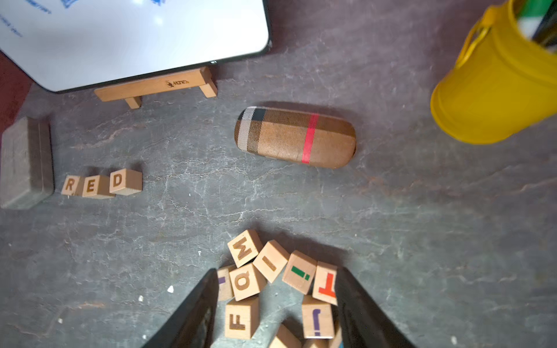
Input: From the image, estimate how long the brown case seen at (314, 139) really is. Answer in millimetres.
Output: 159 millimetres
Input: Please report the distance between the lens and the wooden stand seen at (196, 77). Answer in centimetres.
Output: 28.0 centimetres
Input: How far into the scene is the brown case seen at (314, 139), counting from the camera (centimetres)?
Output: 23.5 centimetres
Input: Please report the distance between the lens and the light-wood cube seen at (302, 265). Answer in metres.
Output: 0.212 metres
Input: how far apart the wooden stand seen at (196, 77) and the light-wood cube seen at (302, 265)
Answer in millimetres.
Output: 271 millimetres
